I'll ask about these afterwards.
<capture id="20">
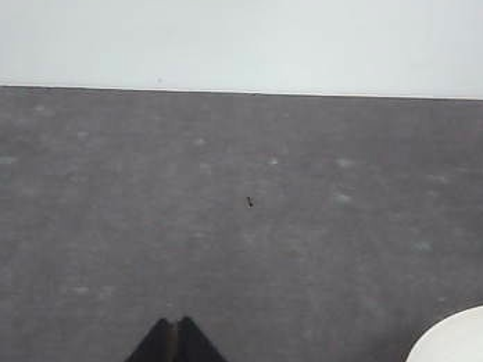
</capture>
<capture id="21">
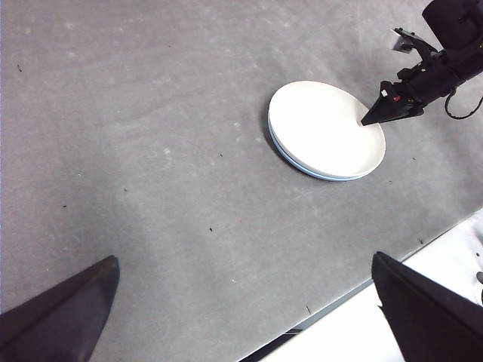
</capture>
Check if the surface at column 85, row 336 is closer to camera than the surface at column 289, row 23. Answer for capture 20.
Yep.
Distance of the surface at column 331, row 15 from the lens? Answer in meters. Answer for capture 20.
0.711m.
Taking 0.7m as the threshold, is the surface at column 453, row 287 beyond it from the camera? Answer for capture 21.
Nope.
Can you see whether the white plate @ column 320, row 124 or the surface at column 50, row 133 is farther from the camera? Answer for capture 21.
The white plate @ column 320, row 124.
